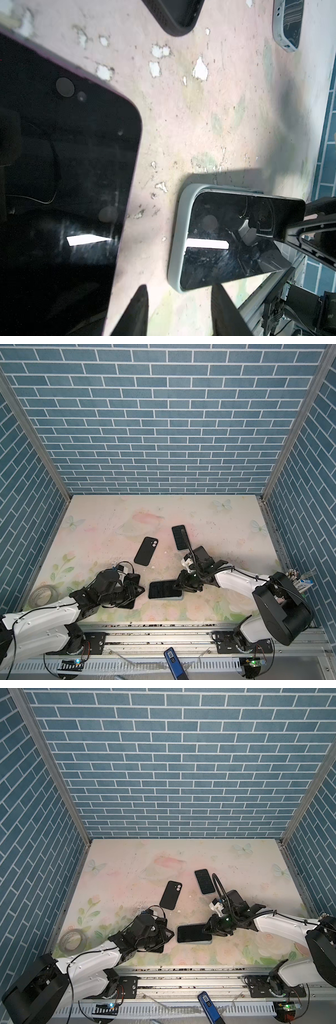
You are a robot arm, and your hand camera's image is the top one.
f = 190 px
Input: Which way, up or down in its own camera frame, should the end effector shift to point directly at the purple-edged phone at 19,174?
Output: up
Input: Lateral shift needed to align the end effector with the purple-edged phone at 19,174 (centimetres)?
Output: left: 5.2
Input: what depth is the purple-edged phone at 19,174 at
Give it in centimetres. Just the number.
Output: 6.2
